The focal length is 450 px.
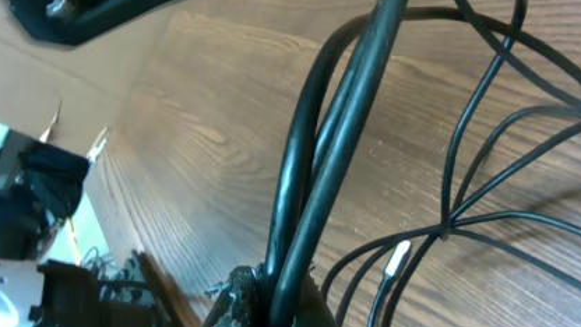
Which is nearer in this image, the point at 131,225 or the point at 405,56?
the point at 405,56

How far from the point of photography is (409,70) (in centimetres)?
41.5

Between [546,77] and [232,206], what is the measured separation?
0.35 metres

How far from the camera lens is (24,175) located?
3312mm

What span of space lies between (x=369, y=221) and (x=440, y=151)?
0.274 feet

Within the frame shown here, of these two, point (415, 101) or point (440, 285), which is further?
point (415, 101)

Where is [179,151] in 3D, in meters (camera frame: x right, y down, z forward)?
(-0.171, -0.019, 0.697)

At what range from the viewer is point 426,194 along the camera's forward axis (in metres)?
0.36

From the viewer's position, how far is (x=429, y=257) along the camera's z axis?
341 mm

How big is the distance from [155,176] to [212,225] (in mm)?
214

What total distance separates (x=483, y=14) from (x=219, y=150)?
36.6cm

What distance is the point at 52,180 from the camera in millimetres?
3322

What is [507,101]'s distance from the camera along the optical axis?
33.6 cm

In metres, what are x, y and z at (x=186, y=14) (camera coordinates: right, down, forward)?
(-0.211, -0.302, 0.896)

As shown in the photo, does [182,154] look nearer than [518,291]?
No

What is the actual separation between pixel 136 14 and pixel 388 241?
11.09 inches

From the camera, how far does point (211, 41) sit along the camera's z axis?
75.8 cm

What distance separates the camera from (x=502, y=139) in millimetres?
330

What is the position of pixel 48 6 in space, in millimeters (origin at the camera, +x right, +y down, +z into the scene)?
(-79, -51, 143)

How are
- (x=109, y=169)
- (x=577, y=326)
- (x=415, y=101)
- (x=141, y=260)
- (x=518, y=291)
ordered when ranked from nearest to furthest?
(x=577, y=326)
(x=518, y=291)
(x=415, y=101)
(x=141, y=260)
(x=109, y=169)

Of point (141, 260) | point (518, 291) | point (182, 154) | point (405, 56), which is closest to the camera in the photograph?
point (518, 291)

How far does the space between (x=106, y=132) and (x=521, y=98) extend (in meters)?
0.87

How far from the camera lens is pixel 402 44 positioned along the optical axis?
43.3cm
